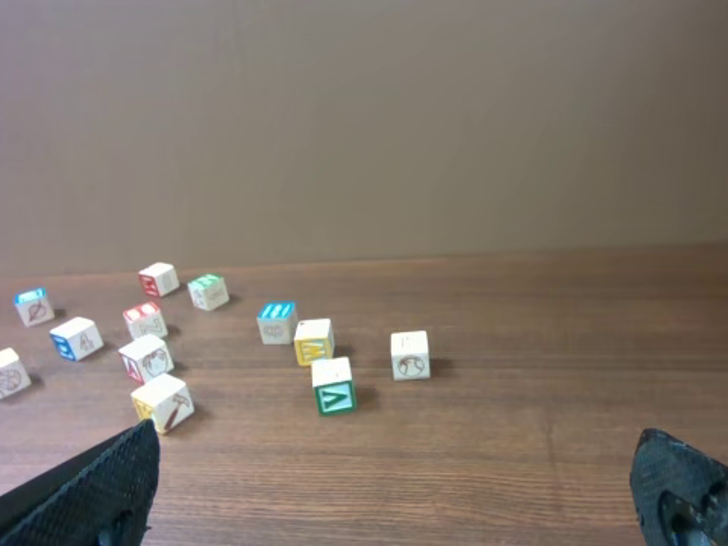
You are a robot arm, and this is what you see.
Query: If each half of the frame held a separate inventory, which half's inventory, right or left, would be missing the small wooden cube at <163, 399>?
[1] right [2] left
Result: [1]
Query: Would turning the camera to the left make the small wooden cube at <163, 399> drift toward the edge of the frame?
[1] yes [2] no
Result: [2]
